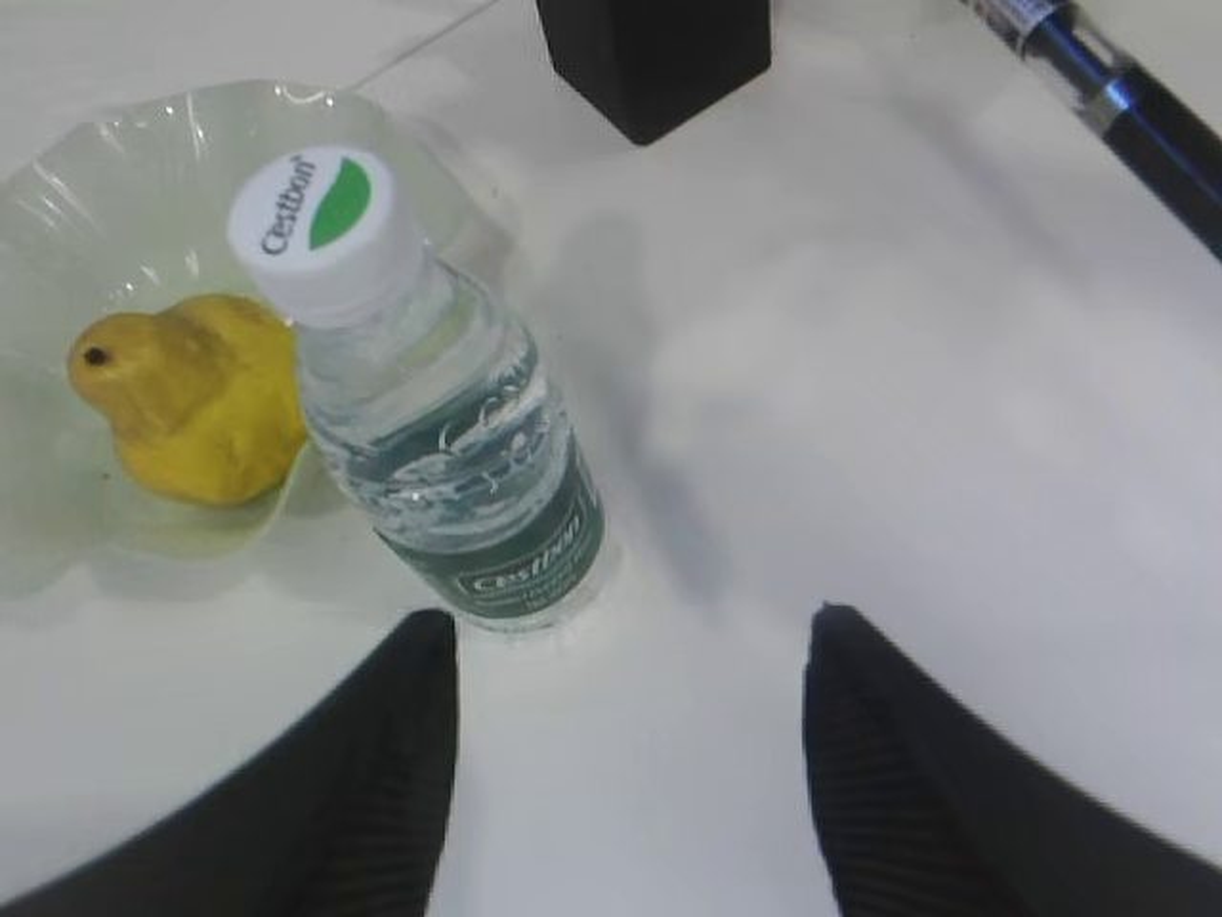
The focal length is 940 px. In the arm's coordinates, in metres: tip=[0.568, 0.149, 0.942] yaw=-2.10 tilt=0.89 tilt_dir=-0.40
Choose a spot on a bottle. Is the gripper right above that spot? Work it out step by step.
Bottle: pixel (451, 430)
Where the gripper would land: (713, 836)
Gap right in the image ≈ -0.048 m
Gap up in the image ≈ 0.069 m
Image right, in the arm's axes = (cos(yaw), sin(yaw)) = (cos(-2.10), sin(-2.10)) = (-0.505, -0.863)
Image up, in the arm's axes = (-sin(yaw), cos(yaw)) = (0.863, -0.505)
Move = gap right · image right + gap up · image up = -0.048 · (-0.505, -0.863) + 0.069 · (0.863, -0.505) = (0.084, 0.007) m
Goal = tip + move = (0.568, 0.149) + (0.084, 0.007) = (0.652, 0.156) m
Length of the move = √(0.084² + 0.007²) = 0.084 m
Lined up (within 0.02 m)? 0.084 ≥ 0.02, so no
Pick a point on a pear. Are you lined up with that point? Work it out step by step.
Pear: pixel (189, 394)
Where the gripper would land: (713, 836)
Gap right in the image ≈ -0.159 m
Gap up in the image ≈ 0.125 m
Image right, in the arm's axes = (cos(yaw), sin(yaw)) = (cos(-2.10), sin(-2.10)) = (-0.505, -0.863)
Image up, in the arm's axes = (-sin(yaw), cos(yaw)) = (0.863, -0.505)
Move = gap right · image right + gap up · image up = -0.159 · (-0.505, -0.863) + 0.125 · (0.863, -0.505) = (0.188, 0.074) m
Goal = tip + move = (0.568, 0.149) + (0.188, 0.074) = (0.756, 0.223) m
Length of the move = √(0.188² + 0.074²) = 0.202 m
Lined up (within 0.02 m)? 0.202 ≥ 0.02, so no
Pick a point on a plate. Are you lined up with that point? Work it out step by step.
Plate: pixel (113, 174)
Where the gripper would land: (713, 836)
Gap right in the image ≈ -0.235 m
Gap up in the image ≈ 0.249 m
Image right, in the arm's axes = (cos(yaw), sin(yaw)) = (cos(-2.10), sin(-2.10)) = (-0.505, -0.863)
Image up, in the arm's axes = (-sin(yaw), cos(yaw)) = (0.863, -0.505)
Move = gap right · image right + gap up · image up = -0.235 · (-0.505, -0.863) + 0.249 · (0.863, -0.505) = (0.334, 0.077) m
Goal = tip + move = (0.568, 0.149) + (0.334, 0.077) = (0.902, 0.226) m
Length of the move = √(0.334² + 0.077²) = 0.343 m
Lined up (within 0.02 m)? 0.343 ≥ 0.02, so no
